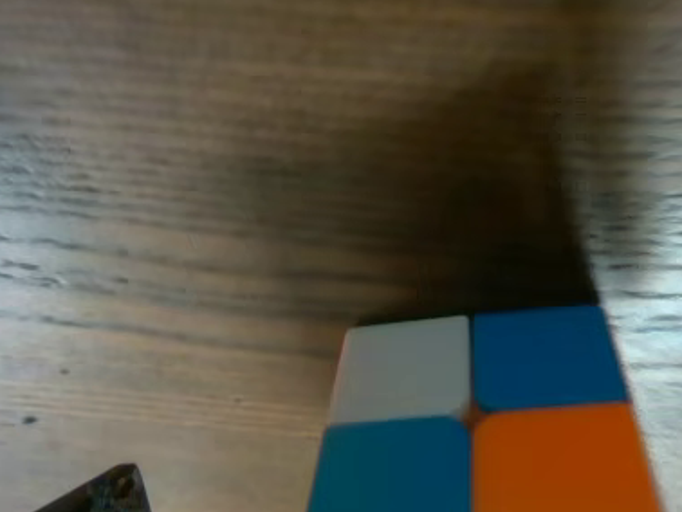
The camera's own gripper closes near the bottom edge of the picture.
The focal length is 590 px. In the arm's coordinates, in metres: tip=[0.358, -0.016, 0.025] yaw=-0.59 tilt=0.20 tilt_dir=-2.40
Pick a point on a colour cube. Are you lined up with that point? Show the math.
Colour cube: at (486, 509)
Spot straight below the gripper: (419, 357)
Error right in the image ~ 0.010 m
Error up in the image ~ 0.012 m (measured in the arm's xy plane; from this camera angle, the point appears below the landing spot)
Image right, in the arm's axes = (cos(yaw), sin(yaw)) = (cos(-0.59), sin(-0.59)) = (0.831, -0.556)
Image up, in the arm's axes = (-sin(yaw), cos(yaw)) = (0.556, 0.831)
Move = error right * image right + error up * image up = 0.010 * (0.831, -0.556) + 0.012 * (0.556, 0.831) = (0.015, 0.004) m
Goal = tip + move = (0.358, -0.016) + (0.015, 0.004) = (0.373, -0.012) m
Distance to move = sqrt(0.015**2 + 0.004**2) = 0.016 m
Lined up (within 0.02 m)? 0.016 < 0.02, so yes
